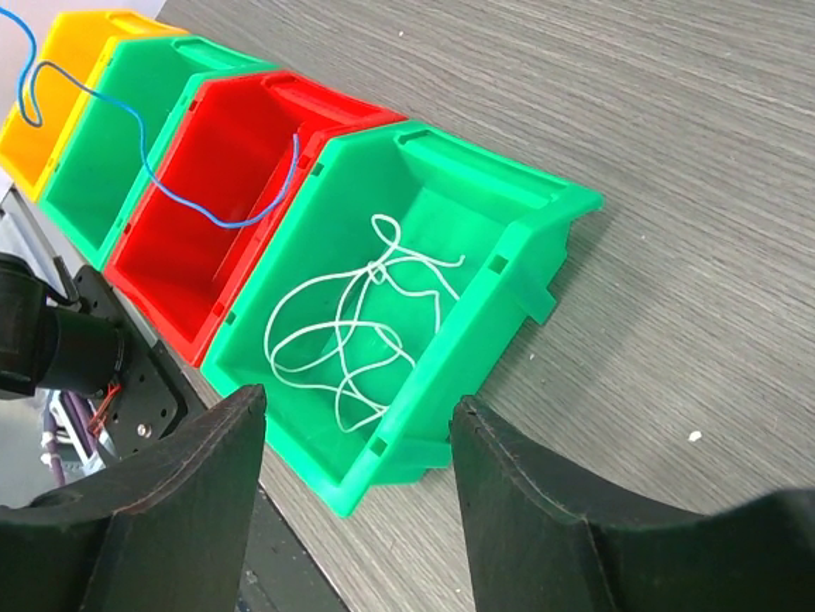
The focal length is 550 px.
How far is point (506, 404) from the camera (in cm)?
28.3
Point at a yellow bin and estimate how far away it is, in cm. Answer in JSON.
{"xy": [83, 38], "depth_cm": 47.3}
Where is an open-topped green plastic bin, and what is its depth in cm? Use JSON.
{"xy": [463, 200], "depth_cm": 30.7}
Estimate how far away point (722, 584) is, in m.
0.043
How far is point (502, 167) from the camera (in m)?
0.270
